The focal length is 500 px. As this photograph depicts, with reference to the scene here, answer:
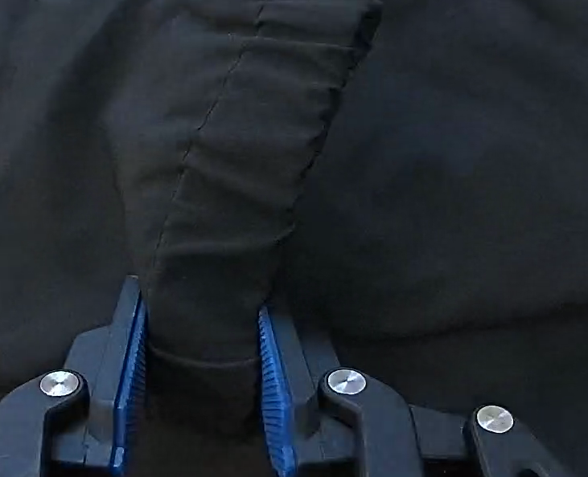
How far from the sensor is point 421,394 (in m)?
0.147

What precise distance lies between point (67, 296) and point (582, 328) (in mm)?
183

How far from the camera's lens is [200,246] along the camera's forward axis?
107 millimetres

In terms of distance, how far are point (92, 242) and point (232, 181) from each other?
9.9 centimetres

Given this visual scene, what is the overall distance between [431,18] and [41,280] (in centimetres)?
19.3

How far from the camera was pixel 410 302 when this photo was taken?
157 mm

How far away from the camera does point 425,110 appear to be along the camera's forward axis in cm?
17.7

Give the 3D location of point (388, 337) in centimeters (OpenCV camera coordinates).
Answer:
(3.1, 3.2, 15.4)

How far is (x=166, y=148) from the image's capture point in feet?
0.352

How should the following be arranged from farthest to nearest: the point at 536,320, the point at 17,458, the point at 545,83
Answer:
the point at 545,83 → the point at 536,320 → the point at 17,458

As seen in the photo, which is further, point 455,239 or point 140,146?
point 455,239

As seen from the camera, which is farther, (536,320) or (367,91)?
(367,91)

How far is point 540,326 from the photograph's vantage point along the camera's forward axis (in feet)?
0.476

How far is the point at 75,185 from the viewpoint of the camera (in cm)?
18.9

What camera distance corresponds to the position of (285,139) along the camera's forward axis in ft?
0.350

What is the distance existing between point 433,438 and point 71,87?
0.204 m

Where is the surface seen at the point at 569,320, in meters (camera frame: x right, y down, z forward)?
(0.090, 0.029, 0.143)

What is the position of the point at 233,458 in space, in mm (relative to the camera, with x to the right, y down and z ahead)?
(-16, 71, 149)

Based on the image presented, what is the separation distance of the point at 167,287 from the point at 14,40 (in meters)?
0.198

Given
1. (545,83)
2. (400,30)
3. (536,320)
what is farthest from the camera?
(400,30)

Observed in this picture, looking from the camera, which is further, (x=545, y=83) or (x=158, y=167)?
(x=545, y=83)

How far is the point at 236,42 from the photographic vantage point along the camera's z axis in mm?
107

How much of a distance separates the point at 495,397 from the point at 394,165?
86 mm
